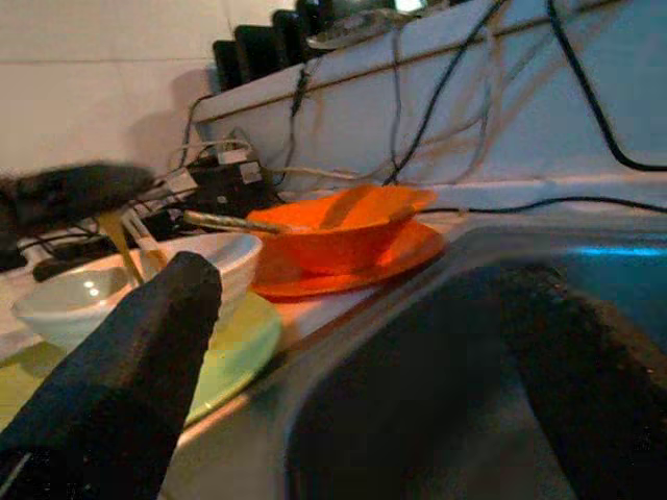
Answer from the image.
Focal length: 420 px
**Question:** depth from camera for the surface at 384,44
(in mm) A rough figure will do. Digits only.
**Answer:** 516

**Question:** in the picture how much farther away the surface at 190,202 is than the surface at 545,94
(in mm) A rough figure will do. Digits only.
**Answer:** 323

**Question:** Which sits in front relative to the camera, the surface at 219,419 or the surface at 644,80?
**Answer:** surface at 219,419

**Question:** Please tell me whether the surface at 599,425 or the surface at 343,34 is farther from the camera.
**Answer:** surface at 343,34

